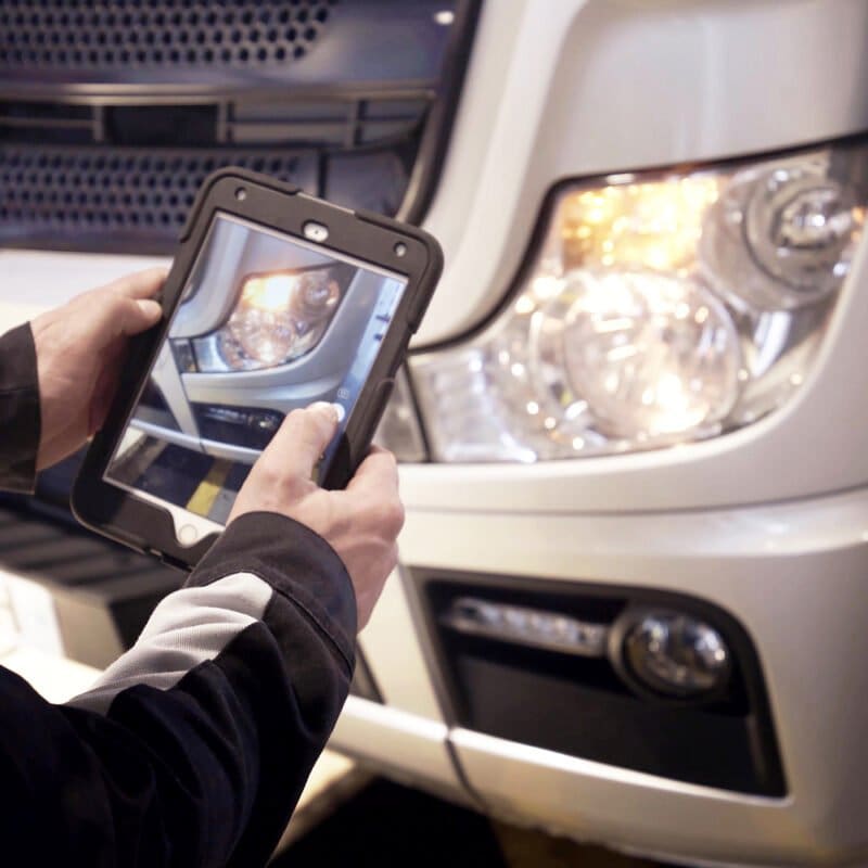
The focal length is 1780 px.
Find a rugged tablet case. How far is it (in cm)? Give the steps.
Position in the image: (143, 349)
Endpoints: (94, 528), (368, 213)
Apparent size = sqrt((368 - 94)^2 + (528 - 213)^2) = 417 px
True size ≈ 22.7 cm
Distance from the camera = focal length * true size / apparent size = 1780 * 22.7 / 417 = 96.9 cm
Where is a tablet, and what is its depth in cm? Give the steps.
Position in the image: (251, 357)
Endpoints: (107, 533), (371, 214)
Apparent size = sqrt((371 - 107)^2 + (533 - 214)^2) = 414 px
True size ≈ 22.7 cm
Distance from the camera = focal length * true size / apparent size = 1780 * 22.7 / 414 = 97.6 cm
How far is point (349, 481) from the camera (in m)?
0.902
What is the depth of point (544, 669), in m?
1.071
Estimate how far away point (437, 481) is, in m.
1.026
